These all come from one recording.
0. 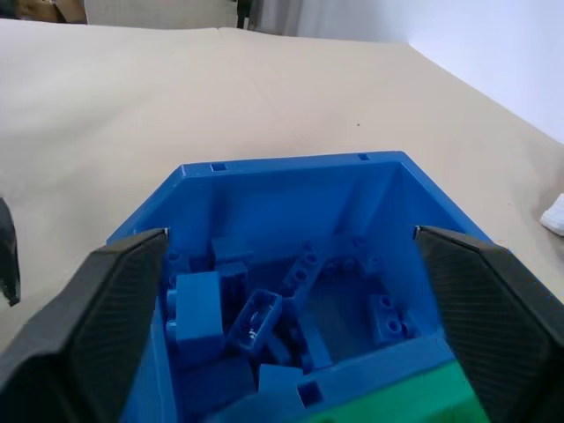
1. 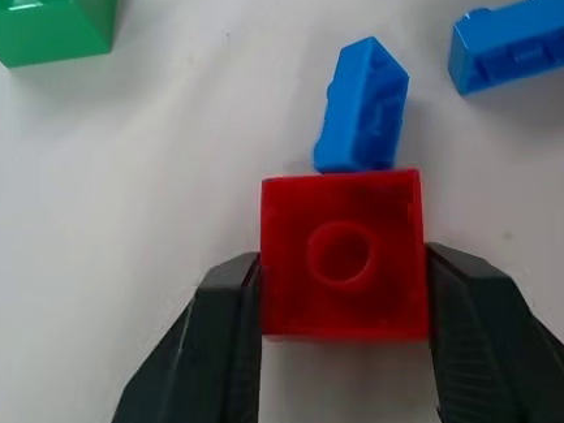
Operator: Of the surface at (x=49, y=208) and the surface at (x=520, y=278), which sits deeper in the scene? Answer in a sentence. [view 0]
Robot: Between the surface at (x=49, y=208) and the surface at (x=520, y=278), the one lying at greater depth is the surface at (x=49, y=208).
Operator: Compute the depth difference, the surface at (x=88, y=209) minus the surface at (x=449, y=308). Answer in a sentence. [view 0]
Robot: The camera's distance to the surface at (x=88, y=209) is greater than its distance to the surface at (x=449, y=308) by 0.176 m.
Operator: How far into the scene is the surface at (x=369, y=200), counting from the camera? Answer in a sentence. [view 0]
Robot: The distance from the camera to the surface at (x=369, y=200) comes out to 0.237 m.
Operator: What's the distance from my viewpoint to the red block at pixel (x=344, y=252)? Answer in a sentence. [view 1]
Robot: The red block at pixel (x=344, y=252) lies at roughly 0.093 m from the camera.
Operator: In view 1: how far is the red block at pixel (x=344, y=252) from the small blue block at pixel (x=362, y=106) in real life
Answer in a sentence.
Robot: The straight-line distance between the small blue block at pixel (x=362, y=106) and the red block at pixel (x=344, y=252) is 0.034 m.
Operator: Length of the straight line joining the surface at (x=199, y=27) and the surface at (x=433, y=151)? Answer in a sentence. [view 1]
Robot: The real-world distance between the surface at (x=199, y=27) and the surface at (x=433, y=151) is approximately 0.079 m.
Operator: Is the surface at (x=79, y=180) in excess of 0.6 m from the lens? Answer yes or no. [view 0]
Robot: No.
